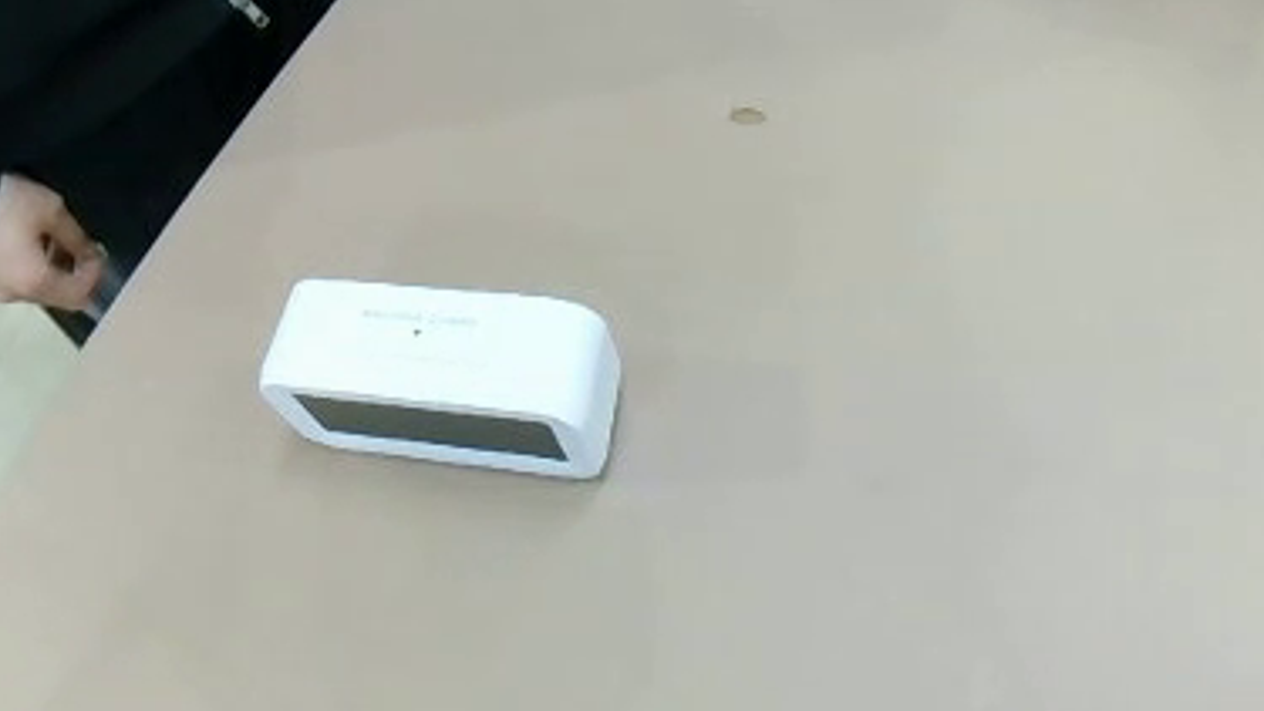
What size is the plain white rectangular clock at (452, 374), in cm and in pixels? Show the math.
Real span ≈ 13.9 cm
Opposite edges: (266, 351), (614, 395)
Span in the image = √((614 - 266)² + (395 - 351)²) = 351 px
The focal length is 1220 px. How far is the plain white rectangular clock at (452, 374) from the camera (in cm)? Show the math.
Distance from the camera = focal length × real span / span in the image = 1220 × 13.9 / 351 = 48.3 cm
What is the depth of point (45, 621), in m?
0.520
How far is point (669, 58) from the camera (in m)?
0.571
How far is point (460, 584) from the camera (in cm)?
49.5
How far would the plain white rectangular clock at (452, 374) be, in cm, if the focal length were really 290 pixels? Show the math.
Distance from the camera = focal length × real span / span in the image = 290 × 13.9 / 351 = 11.5 cm
